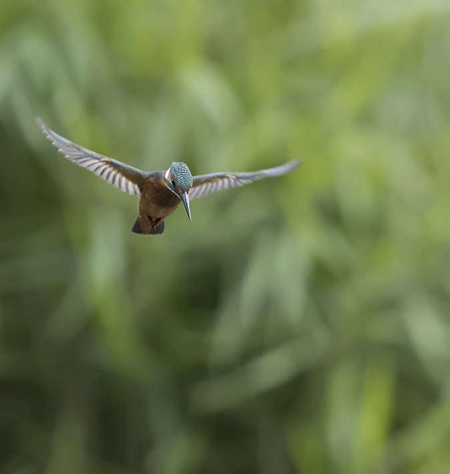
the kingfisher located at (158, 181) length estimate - 23.5 centimetres
